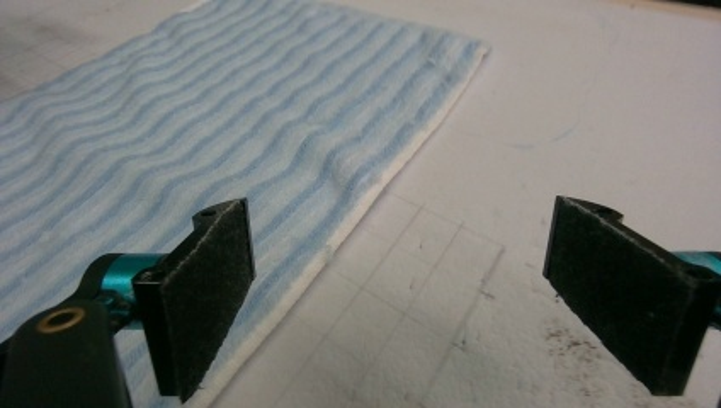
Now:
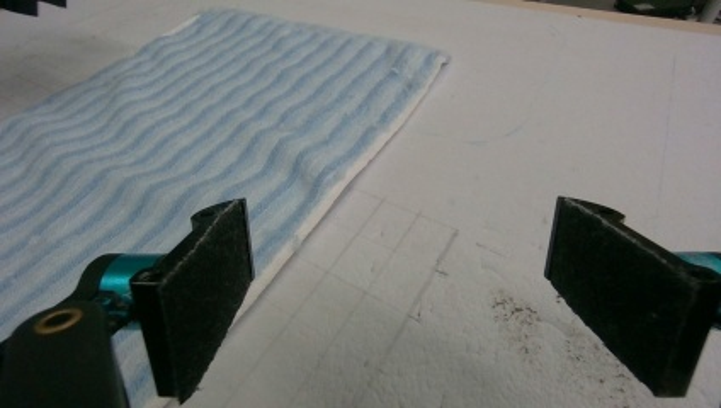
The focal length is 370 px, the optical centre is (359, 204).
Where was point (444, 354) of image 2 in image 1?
[494, 391]
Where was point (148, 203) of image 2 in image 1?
[167, 199]
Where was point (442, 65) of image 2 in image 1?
[483, 57]
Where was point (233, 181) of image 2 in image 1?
[258, 178]
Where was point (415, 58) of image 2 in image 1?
[453, 48]
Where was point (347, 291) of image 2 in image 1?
[384, 311]
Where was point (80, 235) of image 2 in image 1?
[95, 231]
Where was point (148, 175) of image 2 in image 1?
[167, 168]
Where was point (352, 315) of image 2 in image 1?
[391, 339]
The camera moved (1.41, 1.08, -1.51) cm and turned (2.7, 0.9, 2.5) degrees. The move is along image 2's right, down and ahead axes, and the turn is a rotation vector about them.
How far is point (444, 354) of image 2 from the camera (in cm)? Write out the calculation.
In image 1: (494, 391)
Lens distortion: small
Corrected for the turn = (494, 391) rotated by (-2.7, -0.9, -2.5) degrees = (499, 406)
Shift in x = 499 − 444 = 55 px
Pixels from centre = 499 − 359 = 140 px
Depth = (focal length × move right − pixels from centre × move ahead) ÷ shift = (370 × 1.41 − 140 × (-1.51)) ÷ 55 = (521.7 − (-211.4)) ÷ 55 = 733.1 ÷ 55 = 13.3 cm
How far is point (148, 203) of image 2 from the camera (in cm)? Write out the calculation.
In image 1: (167, 199)
Lens distortion: small
Corrected for the turn = (167, 199) rotated by (-2.7, -0.9, -2.5) degrees = (160, 225)
Shift in y = 225 − 203 = 22 px
Pixels from centre = 225 − 204 = 21 px
Depth = (focal length × move down − pixels from centre × move ahead) ÷ shift = (370 × 1.08 − 21 × (-1.51)) ÷ 22 = (399.6 − (-31.71)) ÷ 22 = 431.31 ÷ 22 = 19.6 cm
